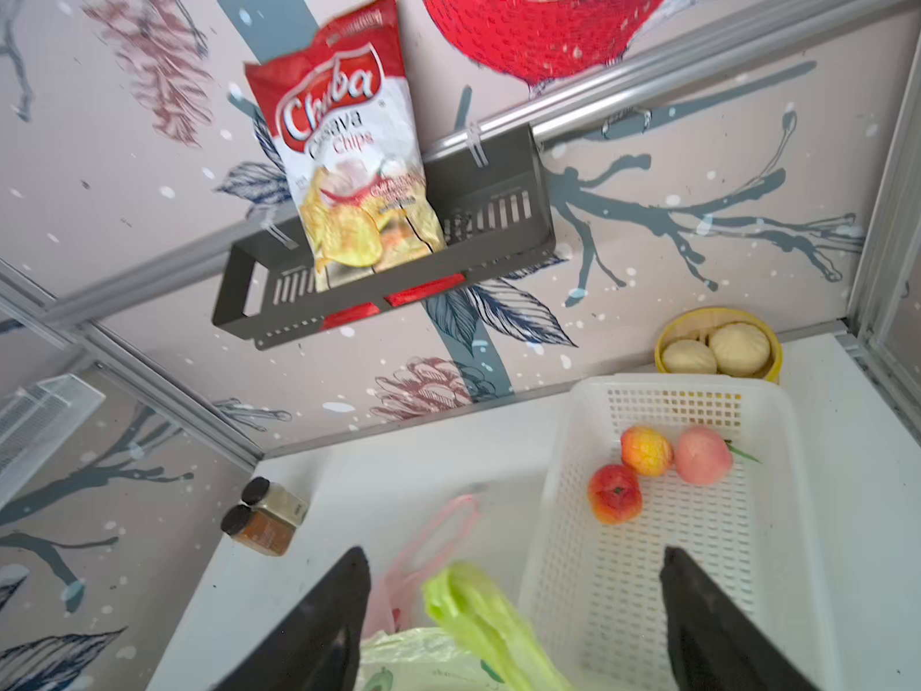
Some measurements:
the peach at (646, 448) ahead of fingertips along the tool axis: 330 mm
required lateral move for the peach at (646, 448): Right
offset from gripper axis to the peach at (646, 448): 170 mm to the right and 245 mm down
